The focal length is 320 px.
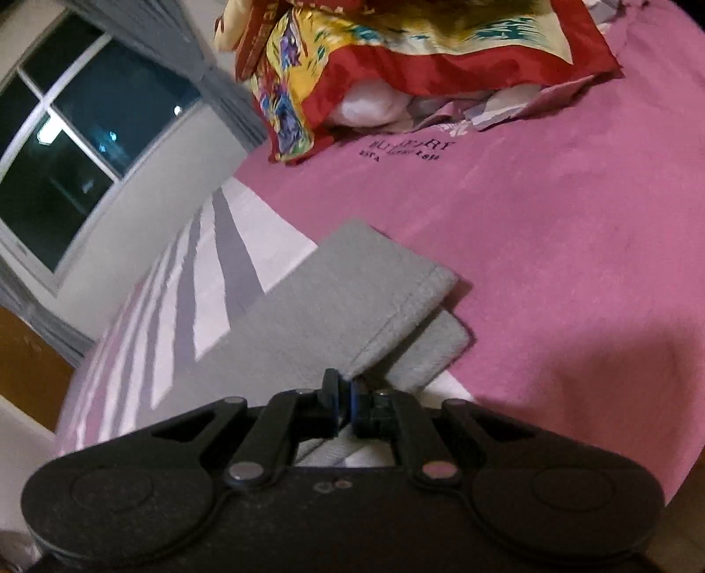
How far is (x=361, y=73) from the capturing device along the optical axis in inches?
12.27

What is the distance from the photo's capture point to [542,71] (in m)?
0.210

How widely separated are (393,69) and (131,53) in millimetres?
2140

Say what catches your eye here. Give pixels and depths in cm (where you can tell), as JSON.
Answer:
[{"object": "leg hems", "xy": [396, 318]}, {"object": "colourful pillow", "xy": [396, 57], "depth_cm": 31.4}, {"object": "window", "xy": [74, 146]}]

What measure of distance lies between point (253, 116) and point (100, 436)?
1839mm

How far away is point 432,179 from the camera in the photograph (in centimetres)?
26.9

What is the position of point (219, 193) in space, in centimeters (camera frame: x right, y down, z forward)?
(-42.5, -36.9, 105.4)

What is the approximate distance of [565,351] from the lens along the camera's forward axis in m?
0.114

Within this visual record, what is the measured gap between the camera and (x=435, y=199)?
0.245 metres

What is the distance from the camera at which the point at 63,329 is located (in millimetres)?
1598

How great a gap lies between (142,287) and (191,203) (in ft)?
3.444

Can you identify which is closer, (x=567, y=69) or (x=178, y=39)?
(x=567, y=69)

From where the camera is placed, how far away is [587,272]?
0.412ft

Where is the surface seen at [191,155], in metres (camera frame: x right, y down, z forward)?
(-0.925, -0.883, 1.735)

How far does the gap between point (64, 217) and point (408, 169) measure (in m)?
2.276

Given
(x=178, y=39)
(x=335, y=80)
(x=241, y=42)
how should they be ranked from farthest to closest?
(x=178, y=39)
(x=241, y=42)
(x=335, y=80)

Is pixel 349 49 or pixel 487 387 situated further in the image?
pixel 349 49

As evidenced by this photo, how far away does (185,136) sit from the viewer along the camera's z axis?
168.2 cm
